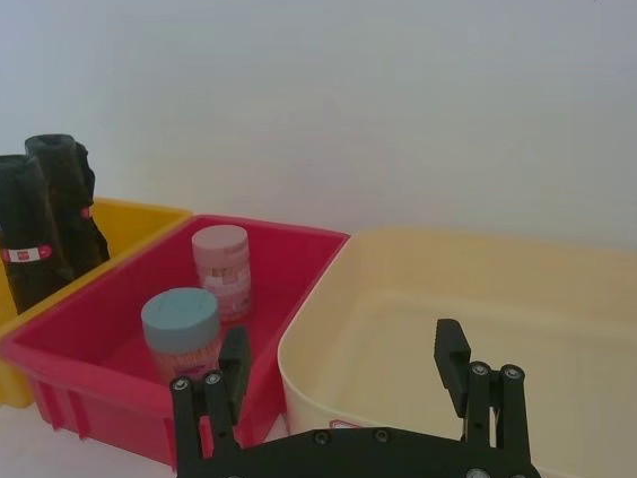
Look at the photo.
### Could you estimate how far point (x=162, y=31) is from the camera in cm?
49.9 cm

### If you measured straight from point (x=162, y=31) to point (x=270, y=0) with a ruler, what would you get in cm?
14.6 cm

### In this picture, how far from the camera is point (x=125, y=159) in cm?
61.5 cm

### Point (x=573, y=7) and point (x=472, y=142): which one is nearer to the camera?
point (x=573, y=7)

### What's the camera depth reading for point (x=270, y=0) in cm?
43.3 cm

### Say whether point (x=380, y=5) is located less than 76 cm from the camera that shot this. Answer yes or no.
yes

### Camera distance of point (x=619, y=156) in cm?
38.8 cm

